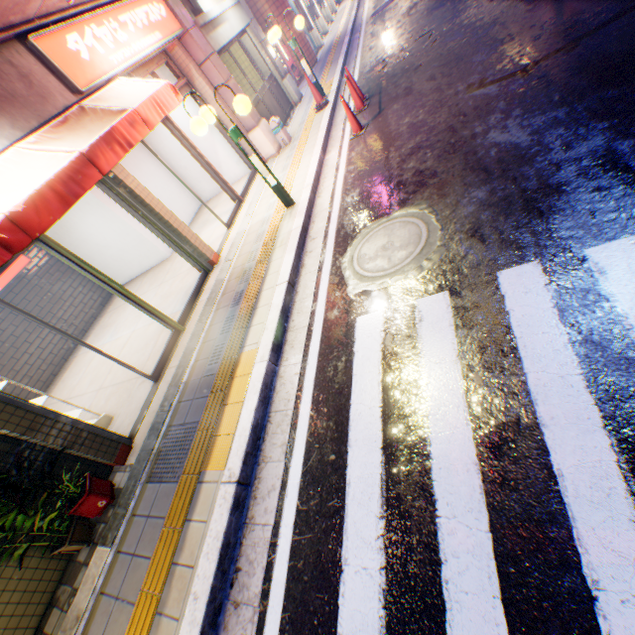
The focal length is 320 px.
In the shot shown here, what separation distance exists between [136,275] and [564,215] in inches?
427

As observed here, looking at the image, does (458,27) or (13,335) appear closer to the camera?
(458,27)

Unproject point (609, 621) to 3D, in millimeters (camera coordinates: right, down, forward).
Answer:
(1439, 1498, 1563)

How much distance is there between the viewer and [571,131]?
3568 mm

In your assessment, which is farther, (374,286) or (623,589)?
(374,286)

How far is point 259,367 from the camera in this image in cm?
396

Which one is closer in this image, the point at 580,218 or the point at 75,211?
the point at 580,218

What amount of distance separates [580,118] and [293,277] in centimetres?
397

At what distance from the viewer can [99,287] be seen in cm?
1030

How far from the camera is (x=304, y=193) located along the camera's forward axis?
6.39 m

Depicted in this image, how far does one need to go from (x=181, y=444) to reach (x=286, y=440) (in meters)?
1.54

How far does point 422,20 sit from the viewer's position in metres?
9.59

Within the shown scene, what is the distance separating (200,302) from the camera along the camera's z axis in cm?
620

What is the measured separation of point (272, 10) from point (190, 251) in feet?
41.9

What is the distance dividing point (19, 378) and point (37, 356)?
2.17 ft

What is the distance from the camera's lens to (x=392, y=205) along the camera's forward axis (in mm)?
4742

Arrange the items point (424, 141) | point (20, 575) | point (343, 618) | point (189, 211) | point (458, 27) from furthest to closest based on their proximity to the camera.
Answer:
point (189, 211) > point (458, 27) > point (424, 141) > point (20, 575) > point (343, 618)

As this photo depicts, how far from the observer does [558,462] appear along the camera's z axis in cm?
201

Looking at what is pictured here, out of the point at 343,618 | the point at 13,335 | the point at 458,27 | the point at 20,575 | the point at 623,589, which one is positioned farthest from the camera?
the point at 13,335

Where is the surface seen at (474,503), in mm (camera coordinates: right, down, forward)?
(1056, 1250, 2133)

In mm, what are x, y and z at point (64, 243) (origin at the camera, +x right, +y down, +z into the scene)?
(-7500, -2195, 9430)

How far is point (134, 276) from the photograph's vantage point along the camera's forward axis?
33.6 feet

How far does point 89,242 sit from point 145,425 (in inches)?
283
